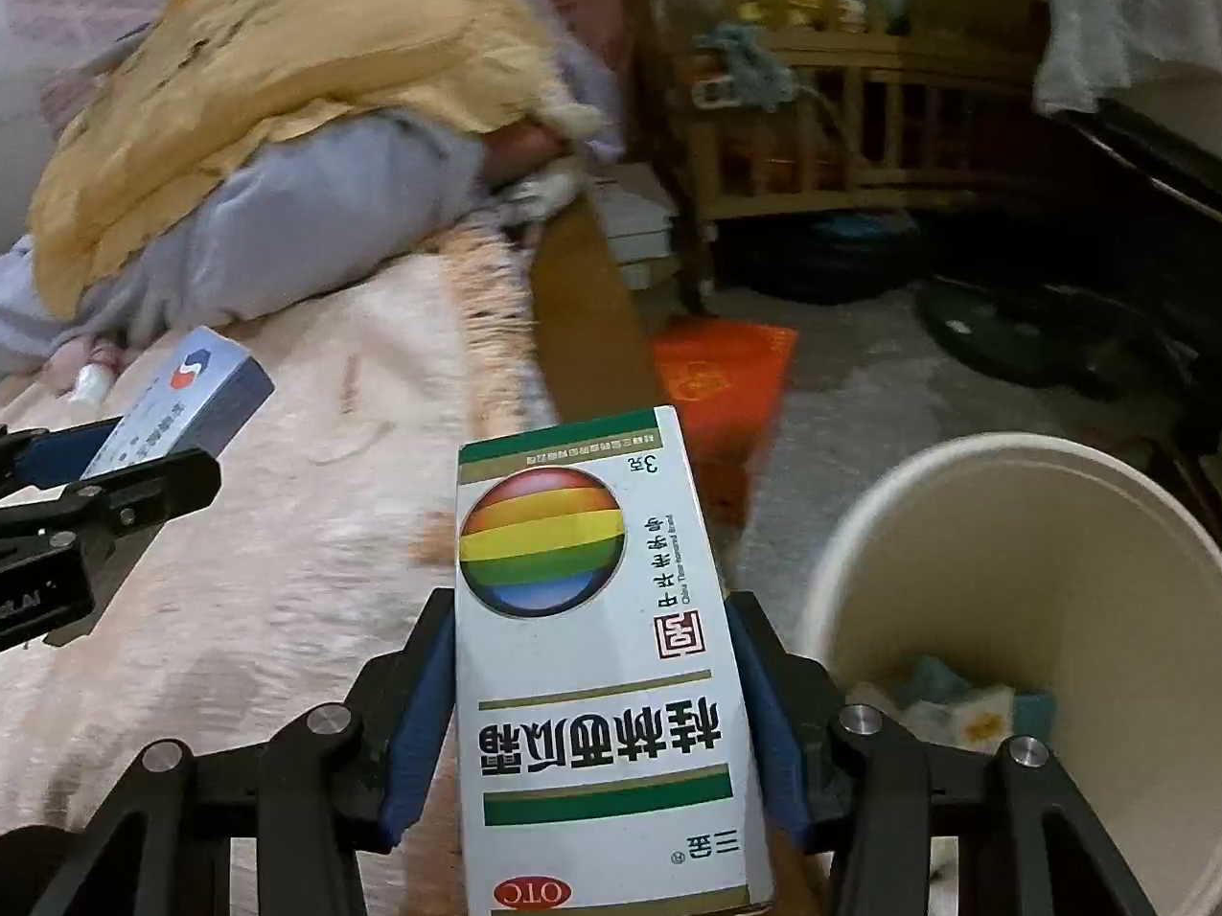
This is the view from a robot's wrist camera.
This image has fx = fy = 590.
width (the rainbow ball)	1.3 inches
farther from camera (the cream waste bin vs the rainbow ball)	The cream waste bin
